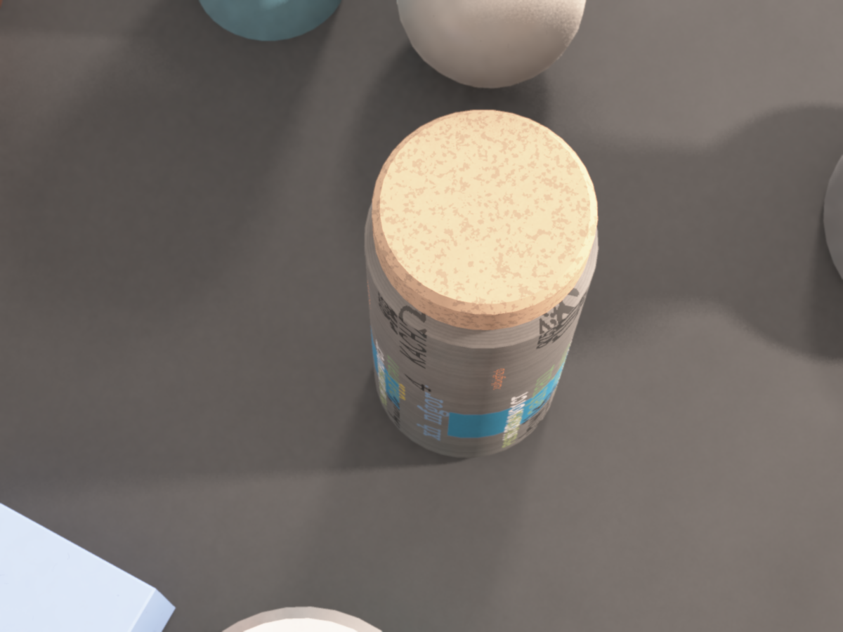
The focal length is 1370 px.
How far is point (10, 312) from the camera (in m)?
0.476
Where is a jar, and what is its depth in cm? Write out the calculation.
Location: (476, 278)
Opposite edges: (367, 284), (589, 284)
Size in the image = 589 − 367 = 222 px
Actual size ≈ 5.8 cm
Depth = focal length × actual size ÷ size in the image = 1370 × 5.8 ÷ 222 = 35.8 cm
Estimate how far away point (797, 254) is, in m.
0.486
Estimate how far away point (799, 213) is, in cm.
49.2
